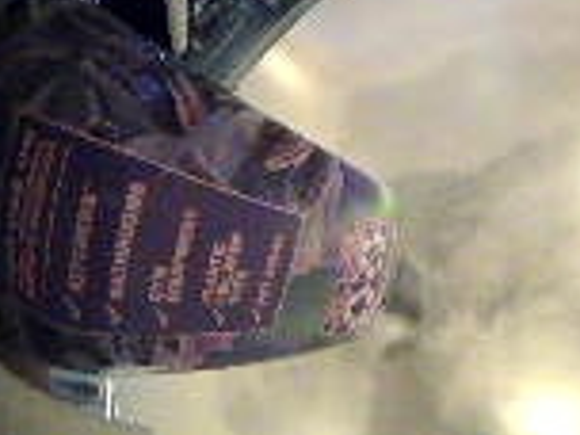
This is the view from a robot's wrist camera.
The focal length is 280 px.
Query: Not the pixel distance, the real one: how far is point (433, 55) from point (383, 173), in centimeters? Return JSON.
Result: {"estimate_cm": 11.5}
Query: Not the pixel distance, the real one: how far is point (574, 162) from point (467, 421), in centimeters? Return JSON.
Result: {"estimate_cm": 15.3}
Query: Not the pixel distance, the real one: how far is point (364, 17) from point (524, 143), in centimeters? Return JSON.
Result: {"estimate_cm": 28.9}
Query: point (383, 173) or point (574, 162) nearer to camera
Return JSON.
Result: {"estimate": "point (574, 162)"}
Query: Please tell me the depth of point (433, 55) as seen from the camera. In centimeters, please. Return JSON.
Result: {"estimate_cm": 20.0}
